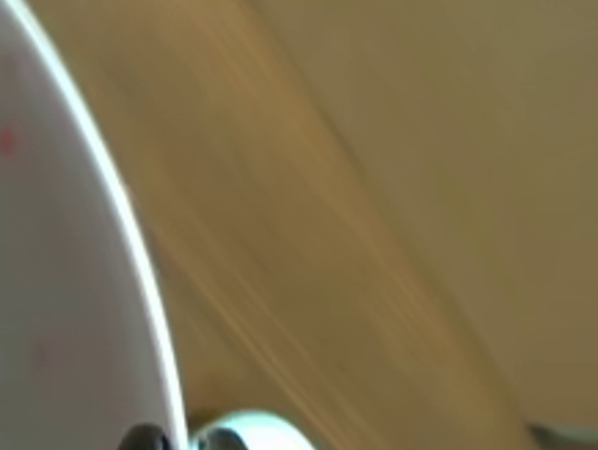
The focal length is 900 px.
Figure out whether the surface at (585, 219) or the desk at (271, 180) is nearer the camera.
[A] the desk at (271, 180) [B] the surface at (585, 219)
A

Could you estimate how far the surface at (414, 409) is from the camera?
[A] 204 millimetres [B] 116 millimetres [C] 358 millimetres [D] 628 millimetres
D

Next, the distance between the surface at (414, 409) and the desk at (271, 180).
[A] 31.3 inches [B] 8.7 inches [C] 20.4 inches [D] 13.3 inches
B

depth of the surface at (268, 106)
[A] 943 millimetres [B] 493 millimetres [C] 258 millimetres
B

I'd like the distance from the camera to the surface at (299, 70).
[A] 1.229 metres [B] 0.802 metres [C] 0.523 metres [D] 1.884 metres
C

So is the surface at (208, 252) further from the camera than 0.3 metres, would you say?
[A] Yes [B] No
A

